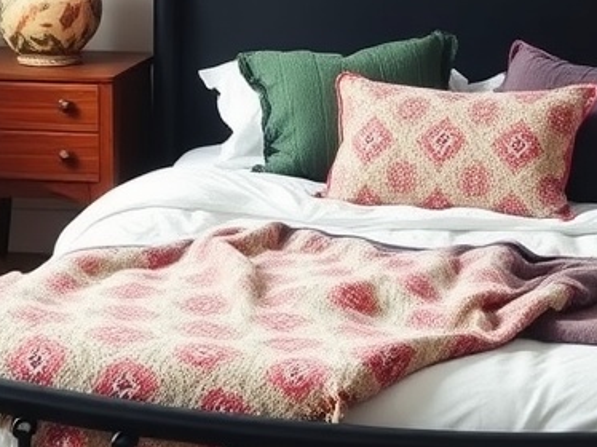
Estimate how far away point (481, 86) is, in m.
3.741
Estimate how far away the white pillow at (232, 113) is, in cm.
359.6
